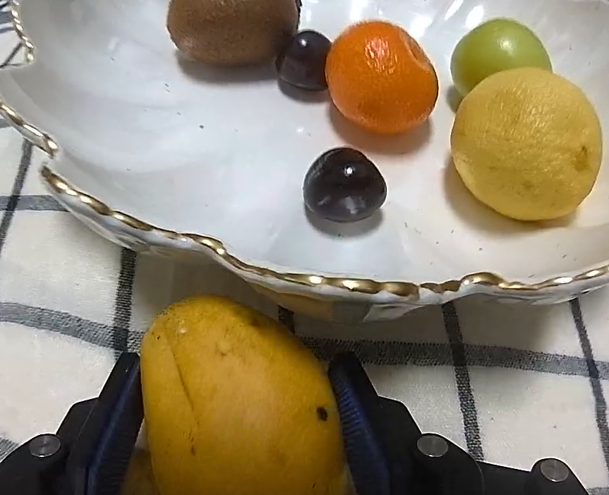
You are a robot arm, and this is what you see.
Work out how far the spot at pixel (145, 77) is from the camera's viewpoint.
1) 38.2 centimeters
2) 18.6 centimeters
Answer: 2
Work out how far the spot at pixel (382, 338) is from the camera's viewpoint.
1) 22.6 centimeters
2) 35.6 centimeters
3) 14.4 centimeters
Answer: 3
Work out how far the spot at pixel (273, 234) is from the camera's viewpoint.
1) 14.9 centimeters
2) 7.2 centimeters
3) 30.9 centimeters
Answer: 1
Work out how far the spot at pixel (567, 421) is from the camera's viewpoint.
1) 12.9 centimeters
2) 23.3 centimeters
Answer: 1
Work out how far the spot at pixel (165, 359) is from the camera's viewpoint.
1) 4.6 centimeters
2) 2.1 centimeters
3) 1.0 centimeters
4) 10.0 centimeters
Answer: 4
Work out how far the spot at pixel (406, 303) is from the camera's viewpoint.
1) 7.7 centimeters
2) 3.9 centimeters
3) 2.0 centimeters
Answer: 1
